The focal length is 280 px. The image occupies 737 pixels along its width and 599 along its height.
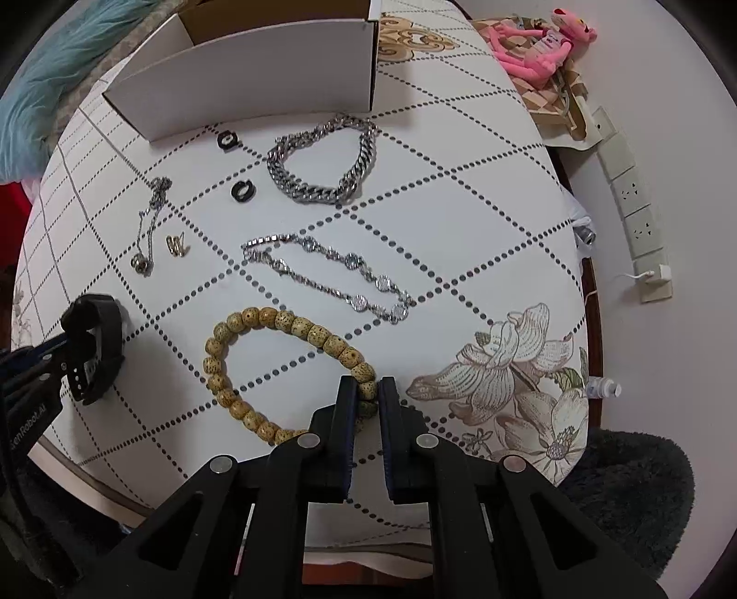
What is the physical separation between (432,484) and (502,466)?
0.020 metres

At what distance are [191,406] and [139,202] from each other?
14.3 cm

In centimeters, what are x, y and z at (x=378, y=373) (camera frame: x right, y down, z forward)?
(0.6, 2.8, 13.0)

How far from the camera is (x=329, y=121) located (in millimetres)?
146

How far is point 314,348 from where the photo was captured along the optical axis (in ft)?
0.428

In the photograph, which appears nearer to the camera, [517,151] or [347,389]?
[347,389]

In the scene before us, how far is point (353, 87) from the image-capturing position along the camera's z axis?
12.8 centimetres

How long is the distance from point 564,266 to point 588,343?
0.583 meters

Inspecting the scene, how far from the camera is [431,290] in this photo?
0.442ft

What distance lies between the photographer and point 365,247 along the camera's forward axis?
5.38 inches

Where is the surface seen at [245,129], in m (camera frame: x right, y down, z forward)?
(-0.080, -0.121, 0.146)

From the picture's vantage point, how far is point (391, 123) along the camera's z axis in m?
0.148

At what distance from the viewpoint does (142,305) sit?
5.16 inches

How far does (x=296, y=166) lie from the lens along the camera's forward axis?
0.467 ft

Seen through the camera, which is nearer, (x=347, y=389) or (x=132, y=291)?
(x=347, y=389)

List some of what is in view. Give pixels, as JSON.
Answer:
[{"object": "crystal bracelet", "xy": [332, 272]}, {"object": "pink plush toy", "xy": [539, 46]}, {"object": "open white box", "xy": [248, 79]}, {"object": "tan bead bracelet", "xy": [258, 323]}, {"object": "power strip", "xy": [635, 202]}, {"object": "heavy silver chain bracelet", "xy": [322, 161]}]

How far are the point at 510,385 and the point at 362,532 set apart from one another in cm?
11.3
